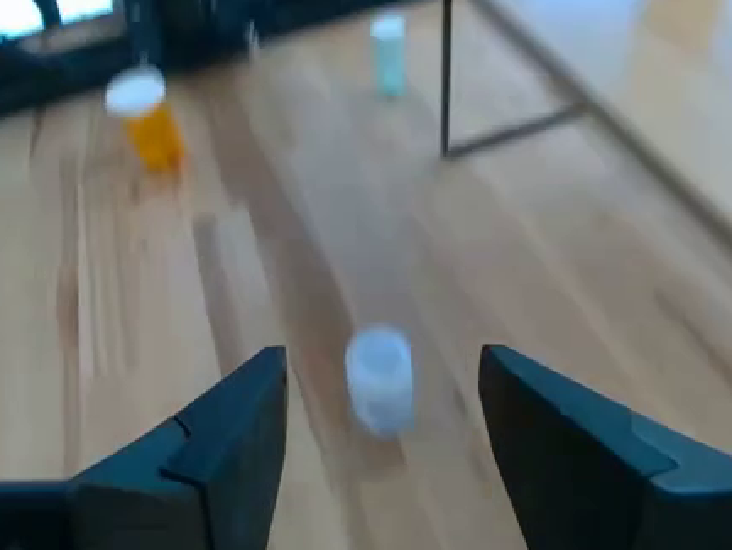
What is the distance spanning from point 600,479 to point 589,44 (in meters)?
0.237

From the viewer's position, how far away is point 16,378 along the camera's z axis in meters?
0.341

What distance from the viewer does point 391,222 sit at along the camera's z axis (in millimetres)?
394

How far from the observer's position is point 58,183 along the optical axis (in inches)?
17.82

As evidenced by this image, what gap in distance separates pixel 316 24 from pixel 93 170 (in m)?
0.268

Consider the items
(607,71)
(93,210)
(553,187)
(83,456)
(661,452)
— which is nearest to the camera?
(661,452)

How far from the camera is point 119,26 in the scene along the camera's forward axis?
23.13 inches

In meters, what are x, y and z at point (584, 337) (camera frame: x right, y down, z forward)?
(0.128, 0.037, 0.326)

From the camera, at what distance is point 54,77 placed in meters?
0.511

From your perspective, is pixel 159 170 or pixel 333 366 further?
pixel 159 170

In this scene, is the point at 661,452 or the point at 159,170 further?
the point at 159,170

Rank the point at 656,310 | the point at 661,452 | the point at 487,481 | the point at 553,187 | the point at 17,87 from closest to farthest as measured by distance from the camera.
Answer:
1. the point at 661,452
2. the point at 487,481
3. the point at 656,310
4. the point at 553,187
5. the point at 17,87

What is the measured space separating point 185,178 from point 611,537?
0.429 m

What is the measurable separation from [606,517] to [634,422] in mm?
14

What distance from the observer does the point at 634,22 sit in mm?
257

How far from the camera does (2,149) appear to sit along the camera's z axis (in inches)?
19.25

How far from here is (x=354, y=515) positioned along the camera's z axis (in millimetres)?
276

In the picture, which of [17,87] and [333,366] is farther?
[17,87]

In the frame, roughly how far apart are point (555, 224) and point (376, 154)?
0.484 feet

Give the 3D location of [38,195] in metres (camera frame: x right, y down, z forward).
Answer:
(-0.276, -0.067, 0.446)

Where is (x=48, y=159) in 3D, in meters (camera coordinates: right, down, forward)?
(-0.283, -0.102, 0.473)

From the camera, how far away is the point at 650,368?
31.1cm

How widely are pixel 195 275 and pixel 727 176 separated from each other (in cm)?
31.0
